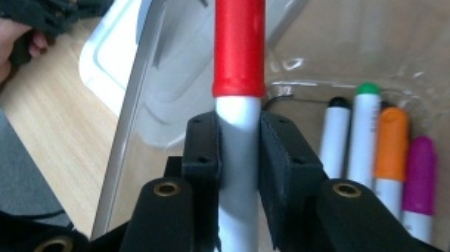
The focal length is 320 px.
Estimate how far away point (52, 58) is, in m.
0.375
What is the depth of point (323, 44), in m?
0.253
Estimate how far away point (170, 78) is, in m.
0.294
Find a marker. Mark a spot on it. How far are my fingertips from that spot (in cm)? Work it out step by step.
Where the fingertips would meet: at (231, 145), depth ~ 11.2 cm
Marker: at (334, 145), depth ~ 21.5 cm
Forward = object depth - fingertip depth = 21.5 - 11.2 = 10.3 cm
Right of the fingertips ~ 7.7 cm
Down from the fingertips ~ 0.6 cm
Total distance = sqrt(forward**2 + right**2 + down**2) = sqrt(10.3**2 + 7.7**2 + 0.6**2) = 12.9 cm
